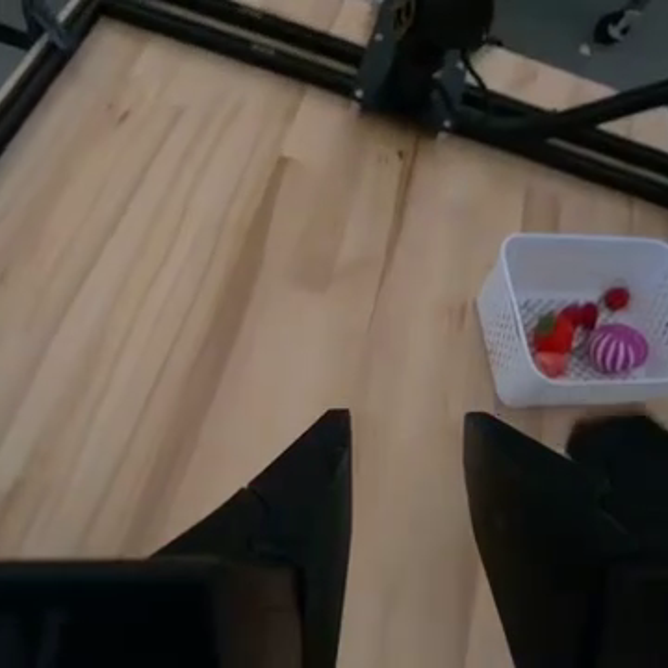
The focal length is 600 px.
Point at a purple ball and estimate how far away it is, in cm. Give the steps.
Pixel: (620, 349)
Edges: (587, 349), (648, 349)
Apparent span = 648 - 587 = 61 px
Real span: about 5.8 cm
Distance = focal length * real span / apparent span = 600 * 5.8 / 61 = 57.0 cm
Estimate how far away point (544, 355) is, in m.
0.587
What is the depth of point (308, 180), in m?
0.645
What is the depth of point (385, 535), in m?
0.496
